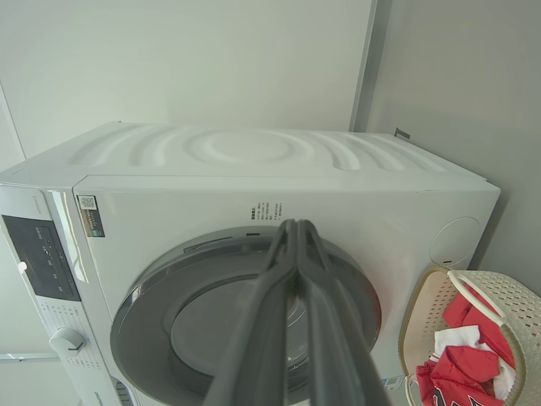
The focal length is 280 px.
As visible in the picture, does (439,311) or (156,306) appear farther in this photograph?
(439,311)

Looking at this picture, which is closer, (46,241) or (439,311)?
(46,241)

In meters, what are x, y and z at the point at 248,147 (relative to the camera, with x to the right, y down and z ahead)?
(-0.033, -0.083, 0.418)

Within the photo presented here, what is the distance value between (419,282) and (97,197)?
41.6 cm

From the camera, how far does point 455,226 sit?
0.347 metres

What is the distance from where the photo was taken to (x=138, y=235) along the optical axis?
1.005 ft

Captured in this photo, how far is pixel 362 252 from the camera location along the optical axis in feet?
1.120

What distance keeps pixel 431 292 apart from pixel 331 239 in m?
0.184

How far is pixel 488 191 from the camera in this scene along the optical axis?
0.346m

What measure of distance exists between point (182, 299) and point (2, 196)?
0.679 ft

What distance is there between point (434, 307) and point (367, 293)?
0.444 feet

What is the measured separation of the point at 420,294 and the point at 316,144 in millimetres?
273

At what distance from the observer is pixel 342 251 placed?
1.081 feet

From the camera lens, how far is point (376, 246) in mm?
342

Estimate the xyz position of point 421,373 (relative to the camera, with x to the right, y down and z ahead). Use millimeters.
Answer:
(217, 246, 382)

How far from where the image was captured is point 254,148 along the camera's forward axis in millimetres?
414

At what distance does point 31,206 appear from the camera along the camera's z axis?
0.284 metres

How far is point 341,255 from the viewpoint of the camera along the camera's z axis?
32.3 cm

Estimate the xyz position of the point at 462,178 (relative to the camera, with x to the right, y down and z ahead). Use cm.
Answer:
(26.1, -3.3, 36.0)

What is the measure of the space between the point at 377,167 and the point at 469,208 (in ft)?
0.422
